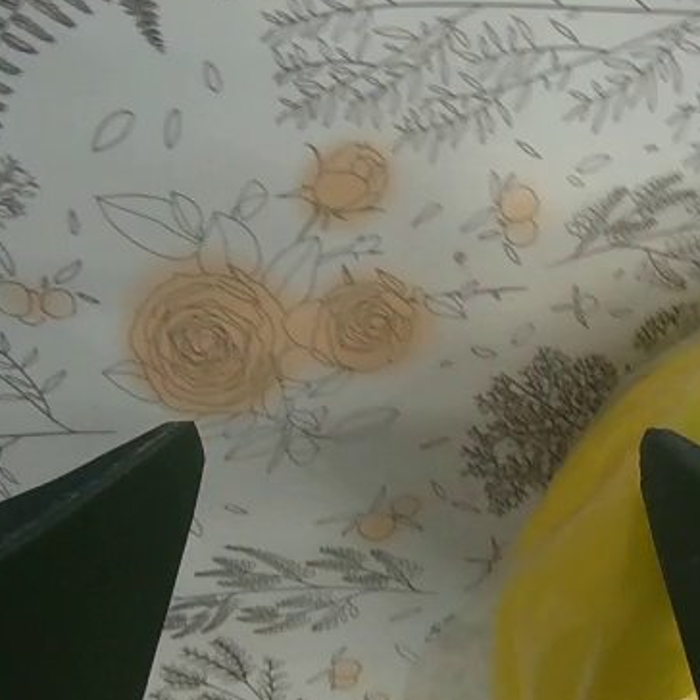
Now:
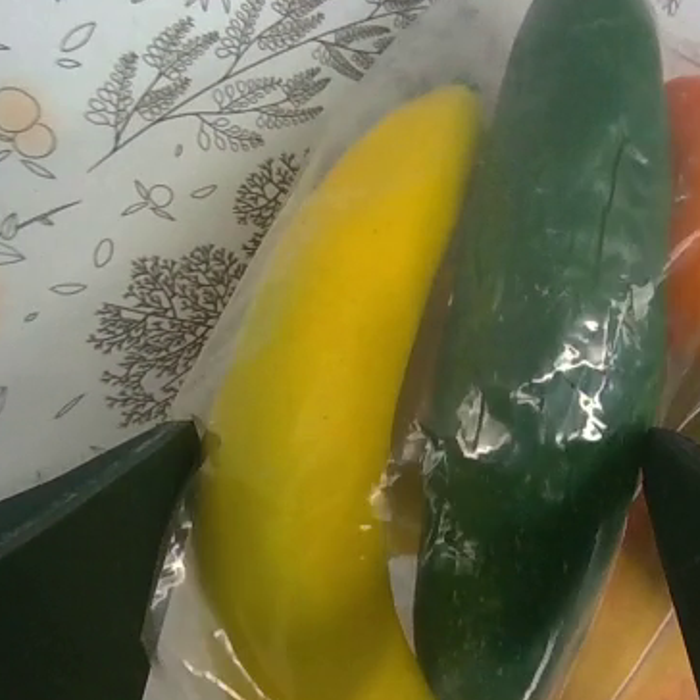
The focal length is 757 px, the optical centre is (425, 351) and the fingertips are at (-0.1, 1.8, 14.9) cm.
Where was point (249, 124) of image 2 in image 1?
[682, 270]
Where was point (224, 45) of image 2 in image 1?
[695, 203]
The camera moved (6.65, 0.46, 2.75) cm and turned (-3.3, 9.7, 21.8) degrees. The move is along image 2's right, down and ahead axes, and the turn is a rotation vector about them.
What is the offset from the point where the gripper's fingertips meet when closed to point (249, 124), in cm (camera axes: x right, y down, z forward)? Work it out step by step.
Same point in image 1: (682, 270)
Lens distortion: small
Without the rotation = (682, 270) rotated by (3.3, -9.7, -21.8) degrees = (496, 166)
Disparity in x = 496 − 249 = 247 px
Pixels from centre = 496 − 425 = 71 px
Depth = (focal length × move right − pixels from centre × move ahead) / disparity = (757 × 6.65 − 71 × 2.75) / 247 = (5034.05 − 195.25) / 247 = 4838.8 / 247 = 19.6 cm
Right of the camera = (x − centre x) × depth / focal length = (249 − 425) × 19.6 / 757 = -4.6 cm
Down from the camera = (y − centre y) × depth / focal length = (124 − 351) × 19.6 / 757 = -5.9 cm
From the fingertips = (right, down, depth) − fingertips = (-4.6, -5.9, 19.6) − (-0.1, 1.8, 14.9) = (-4.5, -7.7, 4.7) cm
Between the fingers? no
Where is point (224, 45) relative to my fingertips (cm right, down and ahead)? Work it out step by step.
Same point in image 1: (695, 203)
Lens distortion: small
Without the rotation = (695, 203) rotated by (3.3, -9.7, -21.8) degrees = (484, 100)
Disparity in x = 484 − 224 = 260 px
Pixels from centre = 484 − 425 = 59 px
Depth = (focal length × move right − pixels from centre × move ahead) / disparity = (757 × 6.65 − 59 × 2.75) / 260 = (5034.05 − 162.25) / 260 = 4871.8 / 260 = 18.7 cm
Right of the camera = (x − centre x) × depth / focal length = (224 − 425) × 18.7 / 757 = -5.0 cm
Down from the camera = (y − centre y) × depth / focal length = (45 − 351) × 18.7 / 757 = -7.6 cm
From the fingertips = (right, down, depth) − fingertips = (-5.0, -7.6, 18.7) − (-0.1, 1.8, 14.9) = (-4.9, -9.4, 3.8) cm
Between the fingers? no
